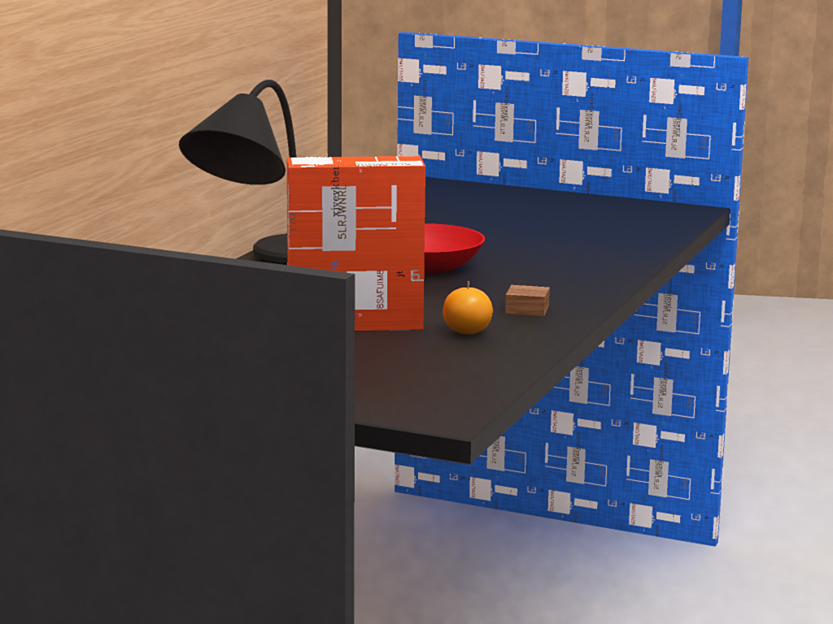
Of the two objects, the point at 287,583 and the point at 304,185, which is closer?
the point at 287,583

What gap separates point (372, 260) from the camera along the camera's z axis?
2411 mm

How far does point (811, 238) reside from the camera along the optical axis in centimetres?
474.6

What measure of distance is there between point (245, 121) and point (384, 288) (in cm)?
30.1

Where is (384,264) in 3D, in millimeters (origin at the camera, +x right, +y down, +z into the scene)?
(-41, -61, 2414)

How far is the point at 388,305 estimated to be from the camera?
7.974 feet

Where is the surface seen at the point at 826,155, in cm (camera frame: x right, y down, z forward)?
(102.2, -39.1, 468.1)

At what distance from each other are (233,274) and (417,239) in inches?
28.44

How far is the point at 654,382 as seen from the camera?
325.2 cm

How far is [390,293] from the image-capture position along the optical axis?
2426 millimetres

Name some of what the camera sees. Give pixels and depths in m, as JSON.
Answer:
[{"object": "box", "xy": [363, 231], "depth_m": 2.399}]

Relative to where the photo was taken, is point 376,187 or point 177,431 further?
point 376,187

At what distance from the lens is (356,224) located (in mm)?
2395

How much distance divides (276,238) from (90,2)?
17.81 inches

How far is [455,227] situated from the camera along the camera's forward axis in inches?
110.03

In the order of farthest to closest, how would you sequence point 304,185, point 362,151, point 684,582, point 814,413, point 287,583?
point 362,151 > point 814,413 > point 684,582 > point 304,185 > point 287,583

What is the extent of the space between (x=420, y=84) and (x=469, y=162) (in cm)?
16.3

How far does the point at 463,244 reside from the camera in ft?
9.11
